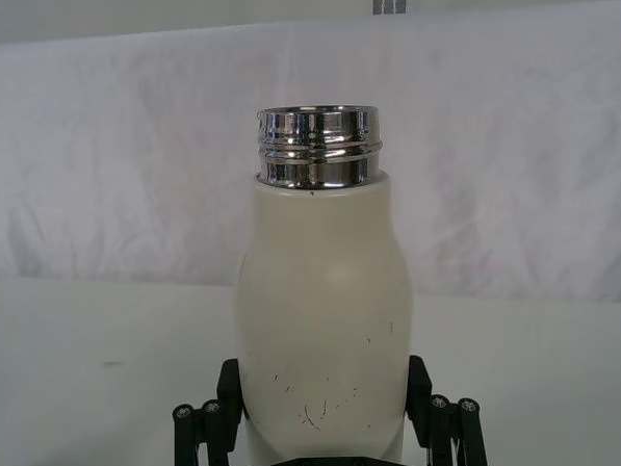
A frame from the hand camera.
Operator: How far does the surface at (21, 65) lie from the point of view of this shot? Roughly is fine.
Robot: roughly 539 mm
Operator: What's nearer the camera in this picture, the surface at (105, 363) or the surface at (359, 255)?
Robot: the surface at (359, 255)
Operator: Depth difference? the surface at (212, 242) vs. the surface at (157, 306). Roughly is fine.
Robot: roughly 98 mm
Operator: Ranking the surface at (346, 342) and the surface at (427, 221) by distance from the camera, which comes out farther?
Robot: the surface at (427, 221)
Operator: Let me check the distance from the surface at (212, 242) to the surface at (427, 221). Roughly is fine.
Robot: roughly 290 mm
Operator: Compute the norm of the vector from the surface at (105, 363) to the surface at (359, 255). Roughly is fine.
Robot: roughly 344 mm
